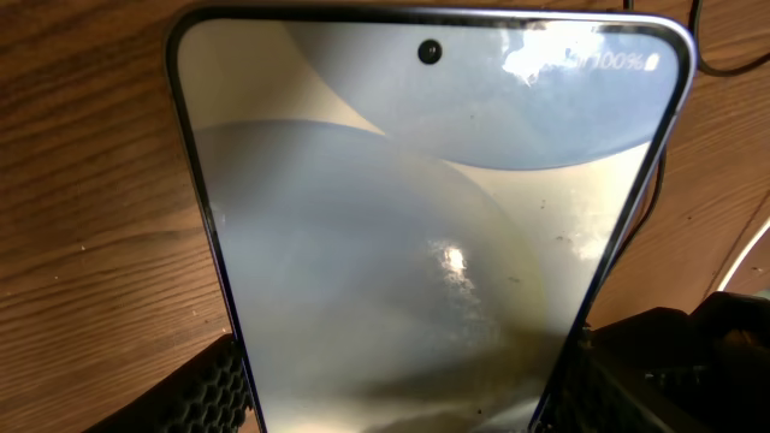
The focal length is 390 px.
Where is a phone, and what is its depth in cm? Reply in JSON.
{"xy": [424, 143], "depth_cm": 6.0}
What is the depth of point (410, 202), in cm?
6.6
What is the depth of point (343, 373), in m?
0.09
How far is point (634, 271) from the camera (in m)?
0.40
